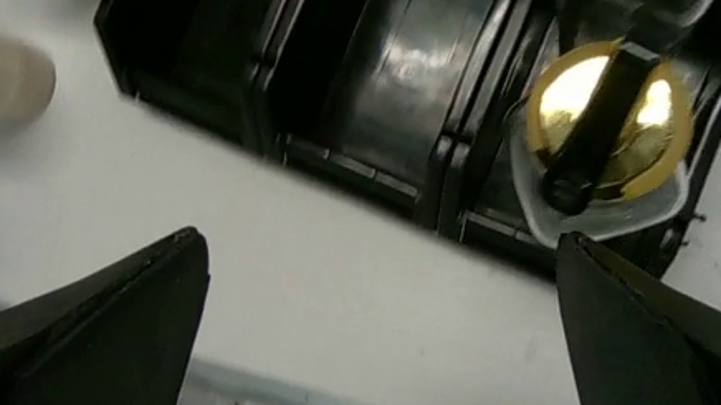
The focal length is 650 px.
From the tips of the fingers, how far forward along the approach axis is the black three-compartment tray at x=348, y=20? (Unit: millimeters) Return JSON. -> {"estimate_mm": 266}
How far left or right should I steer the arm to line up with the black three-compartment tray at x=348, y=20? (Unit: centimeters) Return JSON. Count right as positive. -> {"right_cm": -3.6}
